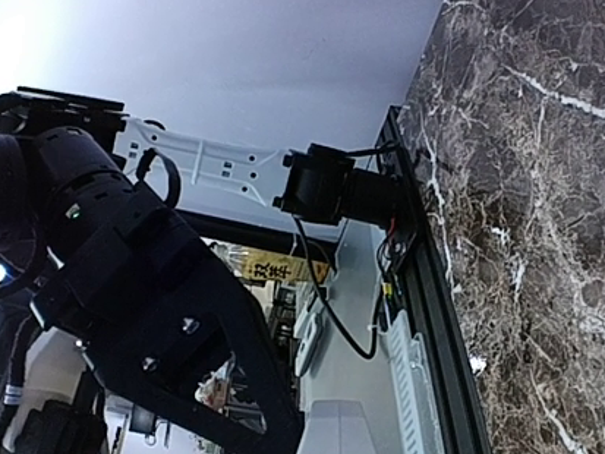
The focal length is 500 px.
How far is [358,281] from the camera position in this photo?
71.2cm

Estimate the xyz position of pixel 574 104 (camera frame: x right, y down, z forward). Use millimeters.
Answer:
(178, -84, 291)

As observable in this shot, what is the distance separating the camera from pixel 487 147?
0.412m

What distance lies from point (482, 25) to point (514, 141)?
17.3 centimetres

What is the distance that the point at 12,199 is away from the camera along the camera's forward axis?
200 mm

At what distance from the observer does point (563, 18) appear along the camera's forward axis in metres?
0.318

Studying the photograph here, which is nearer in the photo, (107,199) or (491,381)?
(107,199)

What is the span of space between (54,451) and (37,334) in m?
0.050

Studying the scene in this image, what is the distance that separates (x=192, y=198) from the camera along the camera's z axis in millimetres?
862

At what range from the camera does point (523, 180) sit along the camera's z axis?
34.1 centimetres

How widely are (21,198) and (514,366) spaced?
0.301 meters

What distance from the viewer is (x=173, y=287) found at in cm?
17.1

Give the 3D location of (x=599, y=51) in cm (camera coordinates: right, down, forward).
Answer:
(18.8, -11.6, 27.1)

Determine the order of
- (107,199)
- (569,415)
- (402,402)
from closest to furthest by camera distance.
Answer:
(107,199), (569,415), (402,402)

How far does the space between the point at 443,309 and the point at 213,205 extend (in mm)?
535

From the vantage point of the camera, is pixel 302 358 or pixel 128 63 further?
pixel 302 358

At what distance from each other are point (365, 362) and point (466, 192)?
262 millimetres

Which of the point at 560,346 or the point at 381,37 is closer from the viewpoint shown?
the point at 560,346

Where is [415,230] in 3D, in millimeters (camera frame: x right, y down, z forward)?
(120, 3, 526)

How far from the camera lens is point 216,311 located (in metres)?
0.168

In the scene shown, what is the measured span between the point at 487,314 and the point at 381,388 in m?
0.207

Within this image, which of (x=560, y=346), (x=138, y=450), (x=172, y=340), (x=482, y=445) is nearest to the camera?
(x=172, y=340)

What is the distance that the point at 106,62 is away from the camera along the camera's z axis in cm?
70.9
